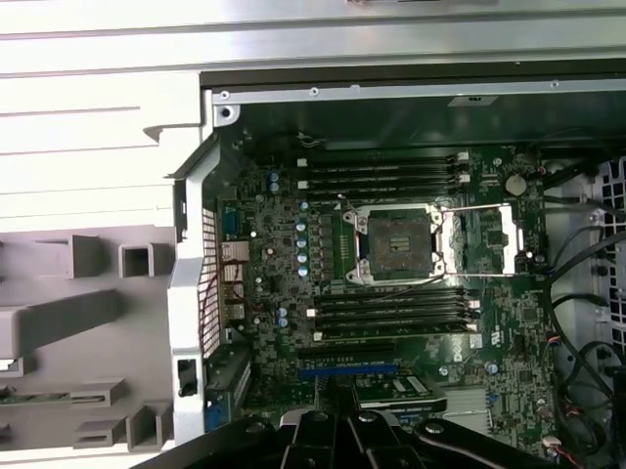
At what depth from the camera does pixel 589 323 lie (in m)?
0.381

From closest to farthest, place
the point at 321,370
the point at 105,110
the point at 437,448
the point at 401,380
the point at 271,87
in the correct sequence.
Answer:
the point at 437,448
the point at 271,87
the point at 401,380
the point at 321,370
the point at 105,110

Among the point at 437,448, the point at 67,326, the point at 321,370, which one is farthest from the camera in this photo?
the point at 321,370

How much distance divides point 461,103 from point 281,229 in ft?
0.612

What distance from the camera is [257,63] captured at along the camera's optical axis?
38.4cm

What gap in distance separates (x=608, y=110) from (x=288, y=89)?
8.83 inches

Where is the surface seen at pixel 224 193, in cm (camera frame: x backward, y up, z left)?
(-35.6, 4.2, 8.0)

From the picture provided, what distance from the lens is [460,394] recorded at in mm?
355

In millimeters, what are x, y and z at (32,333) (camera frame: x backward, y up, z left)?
(-248, -61, 180)

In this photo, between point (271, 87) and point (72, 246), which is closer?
point (271, 87)

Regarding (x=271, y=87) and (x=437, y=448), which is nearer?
(x=437, y=448)

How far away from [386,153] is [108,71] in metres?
0.287

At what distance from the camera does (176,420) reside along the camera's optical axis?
0.208 metres

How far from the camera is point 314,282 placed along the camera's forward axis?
36.2 centimetres

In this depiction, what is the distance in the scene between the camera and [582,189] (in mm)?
388

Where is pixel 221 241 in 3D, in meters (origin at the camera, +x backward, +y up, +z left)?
(-0.342, -0.002, 0.080)

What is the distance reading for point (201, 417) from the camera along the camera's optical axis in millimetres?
209

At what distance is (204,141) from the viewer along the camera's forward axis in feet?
0.708

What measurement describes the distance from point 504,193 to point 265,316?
10.03 inches

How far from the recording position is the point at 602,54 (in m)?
0.385

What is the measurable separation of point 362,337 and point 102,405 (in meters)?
0.243

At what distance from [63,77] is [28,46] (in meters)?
0.046

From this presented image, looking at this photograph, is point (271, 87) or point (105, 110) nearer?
point (271, 87)
